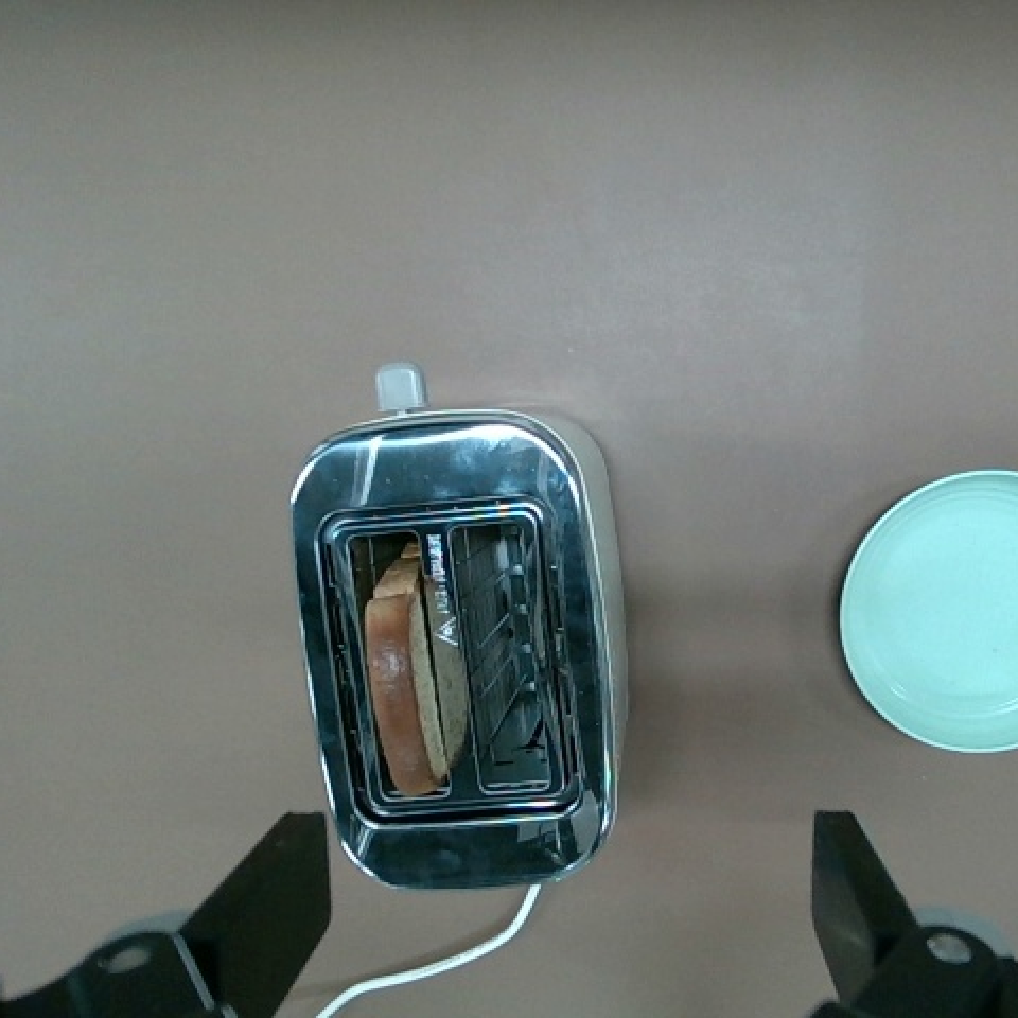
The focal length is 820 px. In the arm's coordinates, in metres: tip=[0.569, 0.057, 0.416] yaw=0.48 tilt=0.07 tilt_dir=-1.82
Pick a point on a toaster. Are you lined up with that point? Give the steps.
Toaster: at (590, 639)
Spot straight below the gripper: (642, 520)
Error right in the picture ≈ -0.020 m
Error up in the picture ≈ -0.034 m
Picture right, in the arm's axes = (cos(yaw), sin(yaw)) = (cos(0.48), sin(0.48)) = (0.887, 0.462)
Picture up, in the arm's axes = (-sin(yaw), cos(yaw)) = (-0.462, 0.887)
Move = error right × picture right + error up × picture up = -0.020 × (0.887, 0.462) + (-0.034) × (-0.462, 0.887) = (-0.002, -0.039) m
Goal = tip + move = (0.569, 0.057) + (-0.002, -0.039) = (0.567, 0.018) m
Distance to move = √((-0.002)² + (-0.039)²) = 0.039 m
Lined up (within 0.02 m)? 0.039 ≥ 0.02, so no
